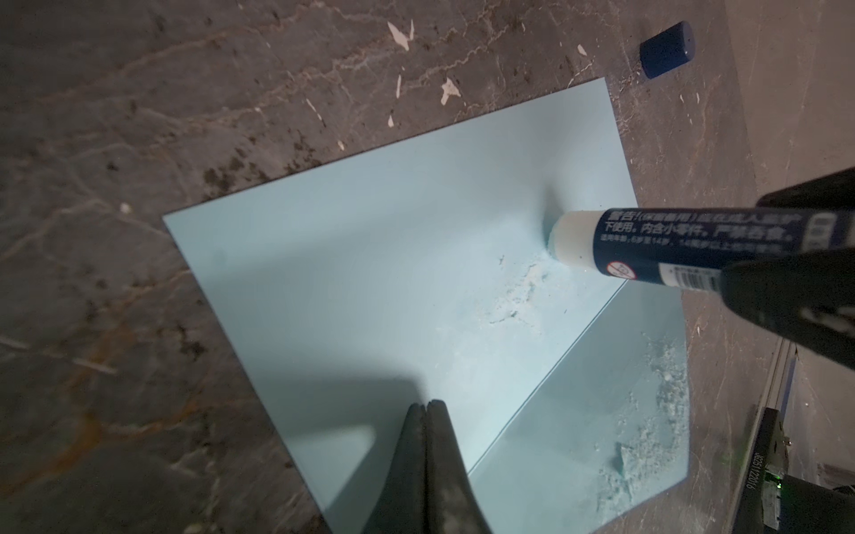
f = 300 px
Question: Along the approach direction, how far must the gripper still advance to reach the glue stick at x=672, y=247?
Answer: 2.2 centimeters.

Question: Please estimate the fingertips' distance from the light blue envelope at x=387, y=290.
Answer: 4.1 centimeters.

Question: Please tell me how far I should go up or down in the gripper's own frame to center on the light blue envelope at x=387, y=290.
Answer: 3.5 centimeters up.

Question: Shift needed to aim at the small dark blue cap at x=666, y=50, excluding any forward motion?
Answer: 16.9 centimeters right and 11.2 centimeters up.

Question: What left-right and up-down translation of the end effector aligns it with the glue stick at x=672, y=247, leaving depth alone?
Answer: 7.8 centimeters right and 4.7 centimeters up.

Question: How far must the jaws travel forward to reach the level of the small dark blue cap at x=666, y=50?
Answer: 18.0 centimeters.

